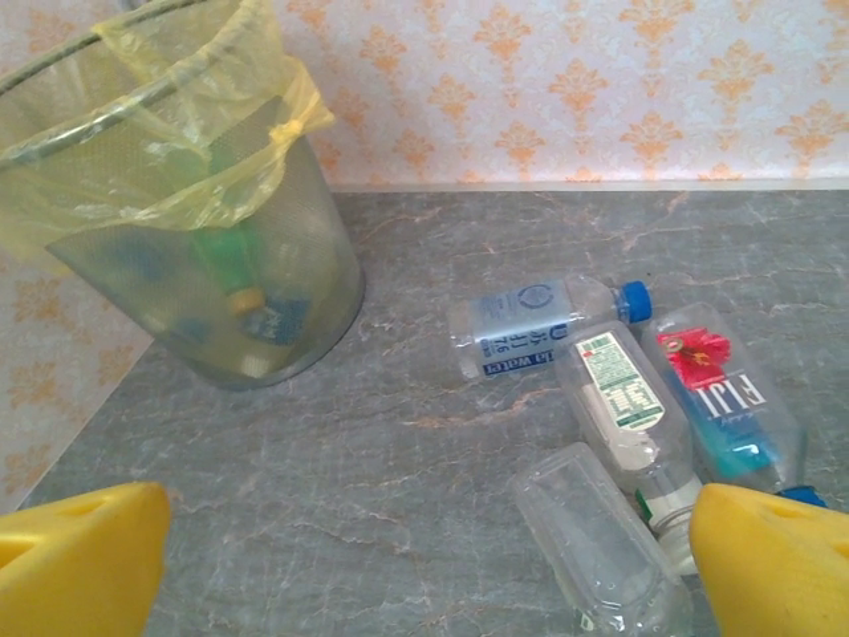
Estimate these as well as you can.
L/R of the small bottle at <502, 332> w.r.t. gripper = right
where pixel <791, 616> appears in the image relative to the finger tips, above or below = below
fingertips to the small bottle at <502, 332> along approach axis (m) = 0.287
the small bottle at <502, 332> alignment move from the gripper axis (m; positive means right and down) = [0.055, 0.116]
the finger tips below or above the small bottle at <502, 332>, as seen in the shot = below
